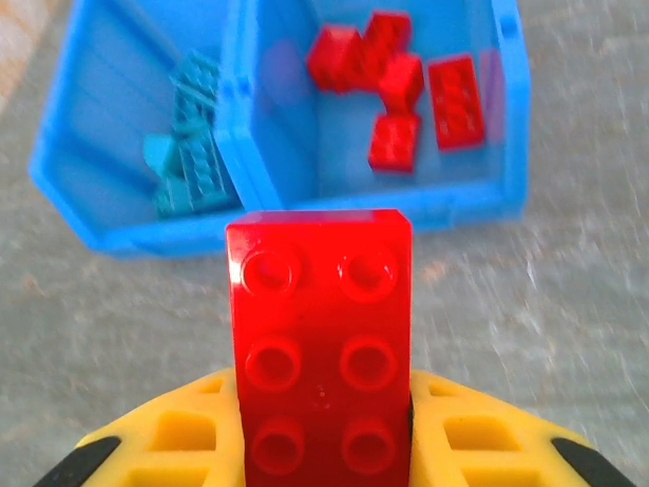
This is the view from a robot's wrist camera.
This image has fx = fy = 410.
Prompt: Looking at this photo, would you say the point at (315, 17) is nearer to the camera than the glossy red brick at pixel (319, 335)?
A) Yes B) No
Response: B)

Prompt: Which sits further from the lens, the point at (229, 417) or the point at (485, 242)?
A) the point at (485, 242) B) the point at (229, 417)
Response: A)

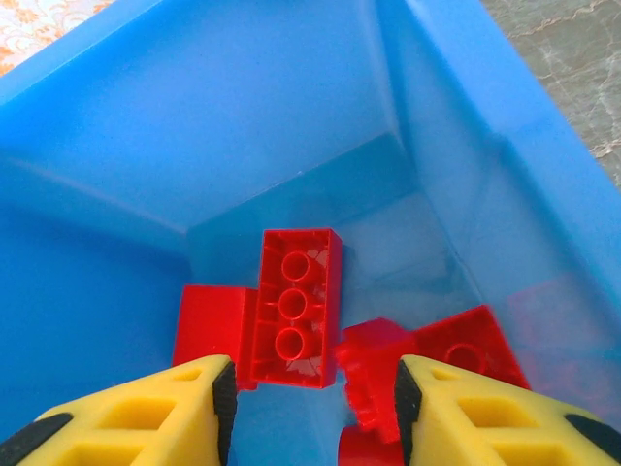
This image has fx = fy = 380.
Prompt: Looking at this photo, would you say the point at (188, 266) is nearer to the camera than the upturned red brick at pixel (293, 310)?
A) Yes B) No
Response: B)

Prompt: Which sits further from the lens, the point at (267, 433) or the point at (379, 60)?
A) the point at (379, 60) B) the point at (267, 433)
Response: B)

